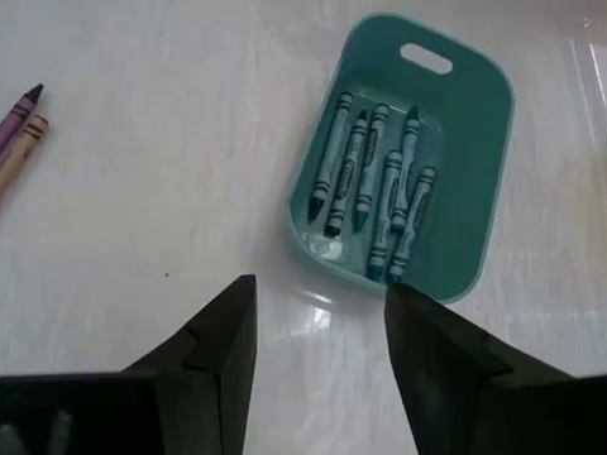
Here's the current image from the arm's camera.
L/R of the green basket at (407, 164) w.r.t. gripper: right
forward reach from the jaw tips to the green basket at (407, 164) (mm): 172
